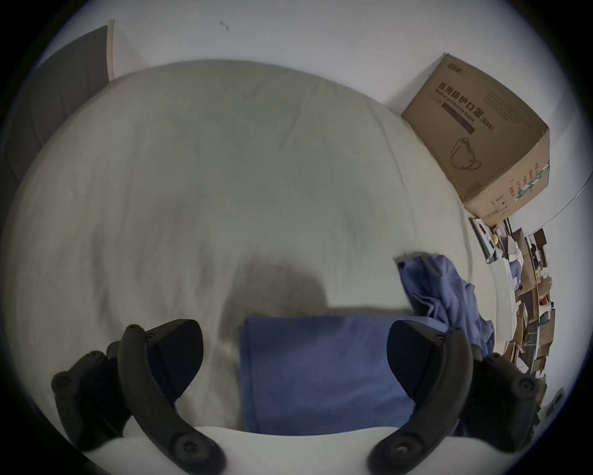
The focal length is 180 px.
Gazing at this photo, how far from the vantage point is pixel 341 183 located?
21.0 cm

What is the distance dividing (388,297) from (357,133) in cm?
31.4

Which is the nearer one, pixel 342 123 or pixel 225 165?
pixel 225 165

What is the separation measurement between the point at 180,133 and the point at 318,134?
209 millimetres

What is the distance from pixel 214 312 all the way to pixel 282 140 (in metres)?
0.218

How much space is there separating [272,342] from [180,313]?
0.069 metres

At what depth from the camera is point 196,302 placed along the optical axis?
0.108 meters

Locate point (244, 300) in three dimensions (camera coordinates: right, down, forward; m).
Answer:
(-0.038, 0.046, 0.120)

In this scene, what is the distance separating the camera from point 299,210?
0.560 ft

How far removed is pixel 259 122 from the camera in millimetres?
223

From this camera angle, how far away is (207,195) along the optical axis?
148 mm

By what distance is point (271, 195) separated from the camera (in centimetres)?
16.9

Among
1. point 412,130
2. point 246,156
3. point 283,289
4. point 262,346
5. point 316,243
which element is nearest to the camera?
point 262,346

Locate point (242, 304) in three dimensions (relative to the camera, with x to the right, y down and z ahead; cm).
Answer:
(-3.9, 4.8, 11.8)

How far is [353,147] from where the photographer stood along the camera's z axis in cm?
26.8

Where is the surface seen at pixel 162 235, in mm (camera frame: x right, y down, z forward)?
(-112, -3, 119)

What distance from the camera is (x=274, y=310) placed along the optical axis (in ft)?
0.403

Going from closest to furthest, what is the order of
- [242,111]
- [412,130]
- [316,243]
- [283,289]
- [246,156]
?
1. [283,289]
2. [316,243]
3. [246,156]
4. [242,111]
5. [412,130]

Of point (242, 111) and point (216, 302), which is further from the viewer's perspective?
point (242, 111)

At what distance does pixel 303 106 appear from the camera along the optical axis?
0.296m

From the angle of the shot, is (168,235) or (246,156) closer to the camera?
(168,235)

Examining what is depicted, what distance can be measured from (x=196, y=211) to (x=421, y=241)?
0.942 ft

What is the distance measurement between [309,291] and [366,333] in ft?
0.204
